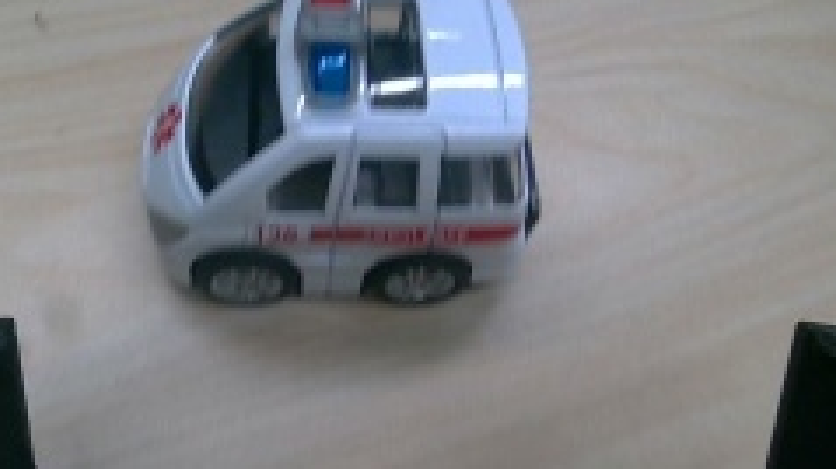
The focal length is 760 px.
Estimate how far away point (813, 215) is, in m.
0.145
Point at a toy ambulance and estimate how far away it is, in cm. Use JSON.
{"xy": [348, 145], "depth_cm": 10.2}
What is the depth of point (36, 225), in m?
0.135
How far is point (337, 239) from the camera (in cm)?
11.5
